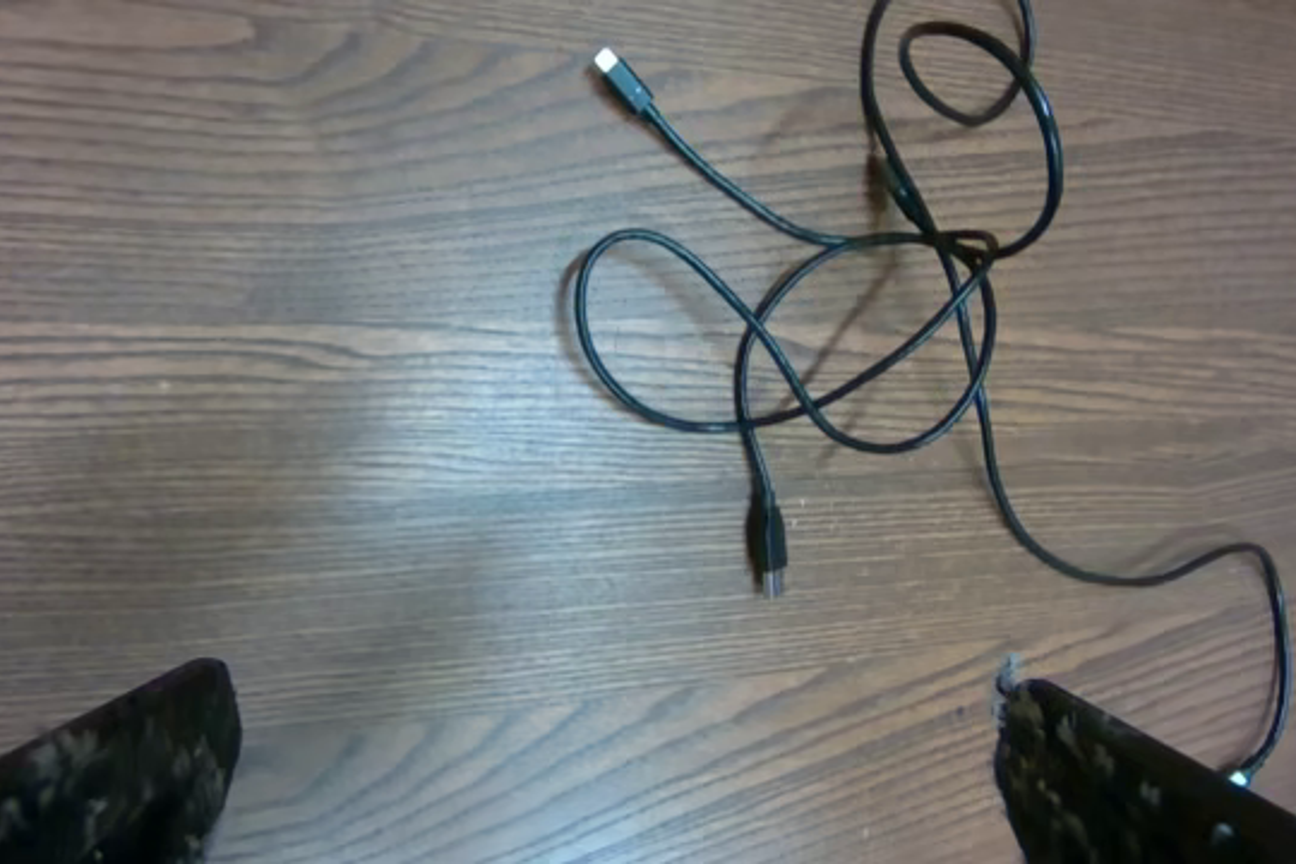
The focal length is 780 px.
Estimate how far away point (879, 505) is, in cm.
38.3
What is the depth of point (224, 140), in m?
0.302
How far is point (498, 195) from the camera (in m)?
0.333
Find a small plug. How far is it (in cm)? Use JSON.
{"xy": [766, 526], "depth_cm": 35.8}
